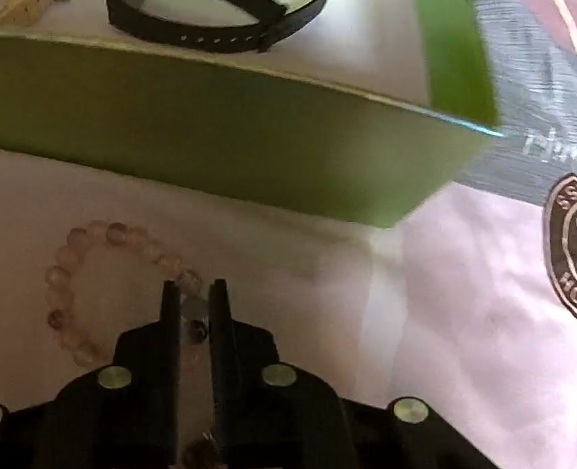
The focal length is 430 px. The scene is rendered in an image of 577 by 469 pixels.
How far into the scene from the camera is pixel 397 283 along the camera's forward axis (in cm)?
15.8

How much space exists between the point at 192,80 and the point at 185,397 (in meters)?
0.097

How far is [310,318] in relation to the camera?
0.147 m

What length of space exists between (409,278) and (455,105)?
67 mm

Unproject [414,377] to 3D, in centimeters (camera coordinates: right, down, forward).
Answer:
(4.9, 5.3, 14.9)

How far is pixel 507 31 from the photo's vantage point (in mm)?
217

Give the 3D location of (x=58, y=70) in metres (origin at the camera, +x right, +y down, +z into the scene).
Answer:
(-0.056, -0.041, 0.089)

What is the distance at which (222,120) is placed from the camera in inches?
4.15

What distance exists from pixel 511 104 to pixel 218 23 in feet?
0.533

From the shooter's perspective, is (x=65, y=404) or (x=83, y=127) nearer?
(x=65, y=404)

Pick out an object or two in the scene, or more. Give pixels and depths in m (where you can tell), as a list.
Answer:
- big bed (341, 261): 0.155 m
- green box (134, 122): 0.110 m
- black watch (203, 1): 0.179 m
- pink bead bracelet (89, 241)

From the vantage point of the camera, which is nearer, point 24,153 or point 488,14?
point 24,153

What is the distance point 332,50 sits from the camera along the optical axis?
0.185 metres

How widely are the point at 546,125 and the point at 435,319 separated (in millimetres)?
139

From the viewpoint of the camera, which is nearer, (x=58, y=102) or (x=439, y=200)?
(x=58, y=102)

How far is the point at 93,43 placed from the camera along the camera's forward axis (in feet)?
0.262

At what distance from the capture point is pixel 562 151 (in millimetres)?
205

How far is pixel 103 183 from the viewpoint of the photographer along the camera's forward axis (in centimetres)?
14.2
